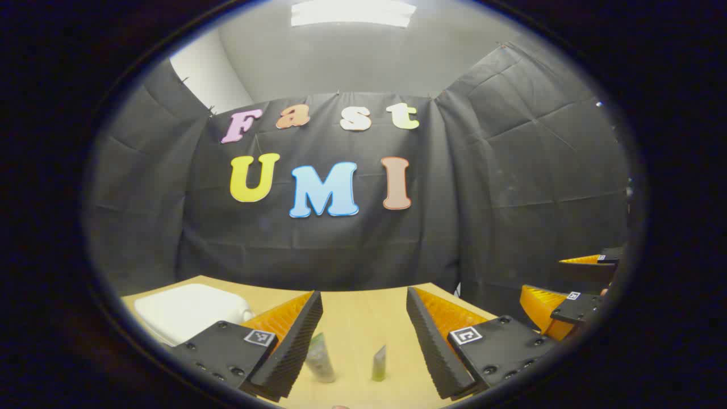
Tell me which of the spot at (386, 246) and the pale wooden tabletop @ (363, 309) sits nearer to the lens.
Between the spot at (386, 246) and the pale wooden tabletop @ (363, 309), the one more in the foreground is the pale wooden tabletop @ (363, 309).

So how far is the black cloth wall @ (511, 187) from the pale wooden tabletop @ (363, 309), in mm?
The distance separating the black cloth wall @ (511, 187) and the pale wooden tabletop @ (363, 309) is roughly 937 mm.

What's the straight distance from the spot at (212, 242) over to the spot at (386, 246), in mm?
The real-world distance between the spot at (212, 242) and the spot at (386, 246) is approximately 1149 mm.

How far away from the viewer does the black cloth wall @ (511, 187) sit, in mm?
The picture puts the black cloth wall @ (511, 187) at a depth of 707 mm.

